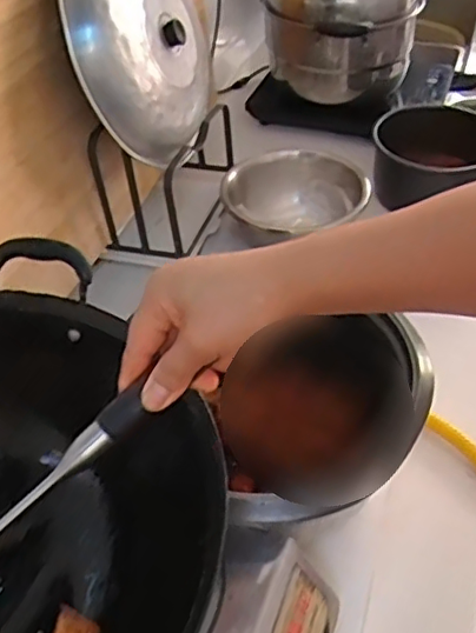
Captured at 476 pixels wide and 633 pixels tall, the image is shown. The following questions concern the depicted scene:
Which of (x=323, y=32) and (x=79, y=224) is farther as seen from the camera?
(x=323, y=32)

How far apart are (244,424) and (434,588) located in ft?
0.861

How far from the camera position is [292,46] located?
1111 mm

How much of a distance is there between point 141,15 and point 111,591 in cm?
62.4

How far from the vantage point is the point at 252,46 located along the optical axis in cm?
167.7

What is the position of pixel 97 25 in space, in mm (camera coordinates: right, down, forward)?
(-159, -330, 747)

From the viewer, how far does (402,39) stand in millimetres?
1134

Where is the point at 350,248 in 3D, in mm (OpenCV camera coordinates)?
(58, -35, 344)

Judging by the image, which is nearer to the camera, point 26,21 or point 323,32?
point 26,21

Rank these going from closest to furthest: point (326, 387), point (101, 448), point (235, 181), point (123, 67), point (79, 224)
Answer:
1. point (101, 448)
2. point (326, 387)
3. point (123, 67)
4. point (79, 224)
5. point (235, 181)

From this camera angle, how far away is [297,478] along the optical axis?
67.7 cm

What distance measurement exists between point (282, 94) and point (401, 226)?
985 millimetres

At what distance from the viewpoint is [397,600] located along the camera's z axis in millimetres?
706

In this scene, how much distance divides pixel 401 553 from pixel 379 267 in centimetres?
46.3

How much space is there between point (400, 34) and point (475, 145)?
24.5cm

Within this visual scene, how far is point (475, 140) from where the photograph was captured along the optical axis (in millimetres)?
1061

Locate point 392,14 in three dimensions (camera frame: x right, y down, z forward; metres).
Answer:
(0.263, -0.514, 1.099)

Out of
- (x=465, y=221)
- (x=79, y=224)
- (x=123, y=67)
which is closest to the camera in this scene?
(x=465, y=221)

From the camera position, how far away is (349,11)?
3.557 ft

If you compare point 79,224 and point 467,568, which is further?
point 79,224

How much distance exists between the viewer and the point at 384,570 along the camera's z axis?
70.9 cm

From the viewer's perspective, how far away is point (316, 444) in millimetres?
674

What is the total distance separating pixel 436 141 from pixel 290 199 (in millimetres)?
267
